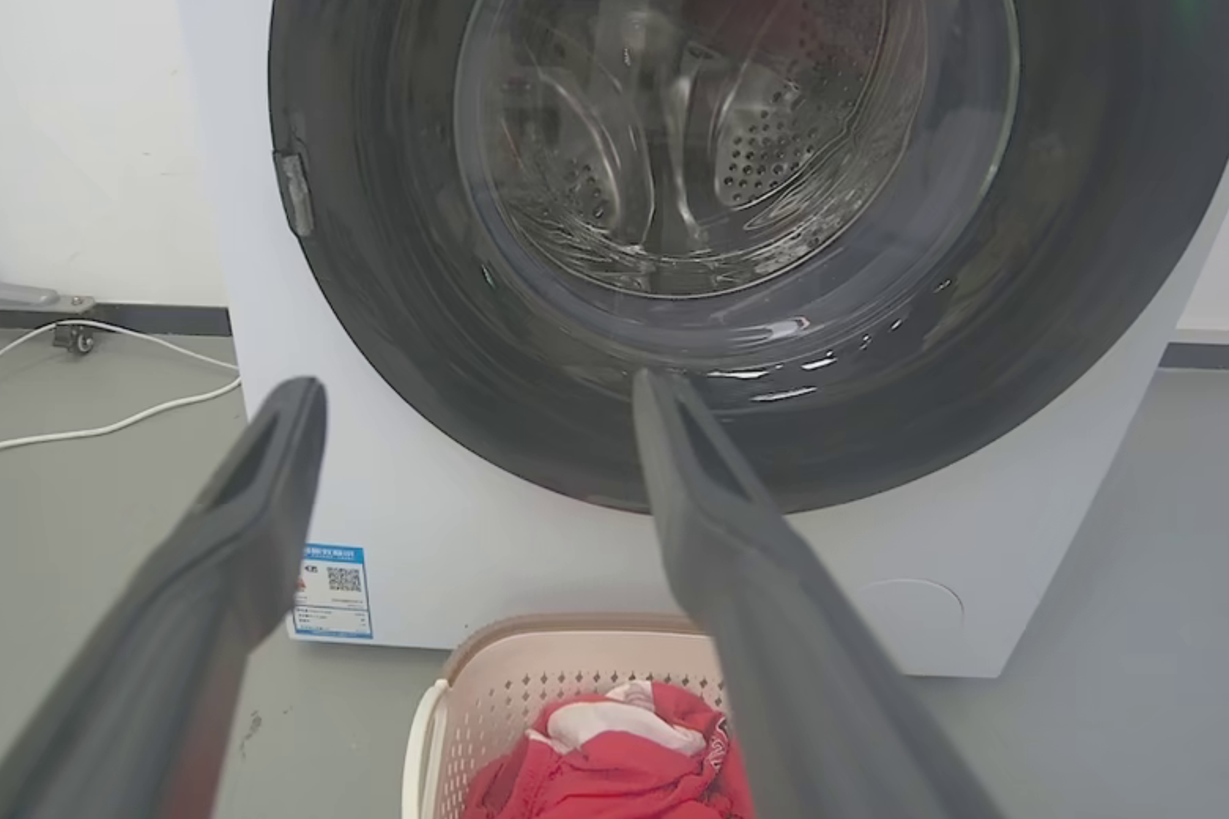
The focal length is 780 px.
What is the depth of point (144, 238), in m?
1.139
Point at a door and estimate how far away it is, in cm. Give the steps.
Position in the image: (1091, 112)
Edges: (273, 155), (1226, 155)
Size in pixels = 1226 - 273 = 953 px
True size: about 48.7 cm
Distance from the camera = focal length * true size / size in pixels = 780 * 48.7 / 953 = 39.9 cm
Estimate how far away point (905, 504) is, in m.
0.548
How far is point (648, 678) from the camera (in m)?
0.557
